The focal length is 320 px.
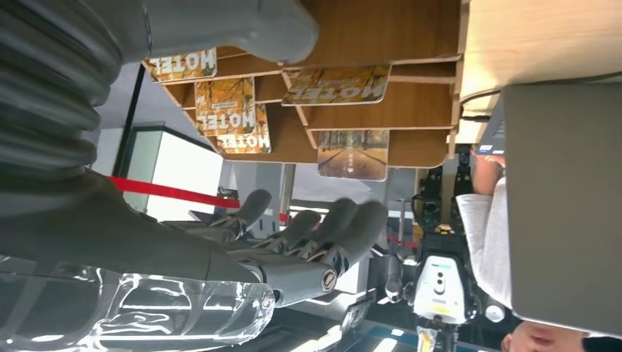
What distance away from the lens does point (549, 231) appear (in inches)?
10.36

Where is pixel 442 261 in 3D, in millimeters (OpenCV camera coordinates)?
(790, 484, 1877)

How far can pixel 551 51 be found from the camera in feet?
0.968

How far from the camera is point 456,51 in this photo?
0.519ft

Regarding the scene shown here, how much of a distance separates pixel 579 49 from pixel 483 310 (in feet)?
6.645

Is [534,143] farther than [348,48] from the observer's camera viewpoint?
Yes

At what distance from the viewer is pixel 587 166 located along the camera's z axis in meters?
0.283

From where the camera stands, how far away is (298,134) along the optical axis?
0.871ft

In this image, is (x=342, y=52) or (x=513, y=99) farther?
(x=513, y=99)

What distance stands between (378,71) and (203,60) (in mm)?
103

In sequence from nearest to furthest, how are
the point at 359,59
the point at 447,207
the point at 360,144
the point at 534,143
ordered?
the point at 359,59
the point at 360,144
the point at 534,143
the point at 447,207

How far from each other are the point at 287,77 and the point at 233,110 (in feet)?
0.177

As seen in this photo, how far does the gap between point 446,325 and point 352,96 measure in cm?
214.1

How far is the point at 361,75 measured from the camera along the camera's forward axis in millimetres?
172

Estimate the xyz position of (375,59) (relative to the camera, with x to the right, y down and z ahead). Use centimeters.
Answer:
(3.5, -6.6, 17.1)

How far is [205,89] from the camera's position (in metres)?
0.236

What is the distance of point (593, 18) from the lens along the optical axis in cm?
25.0

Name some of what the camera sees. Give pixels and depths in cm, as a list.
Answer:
- key cards [337,86]: 17.0 cm
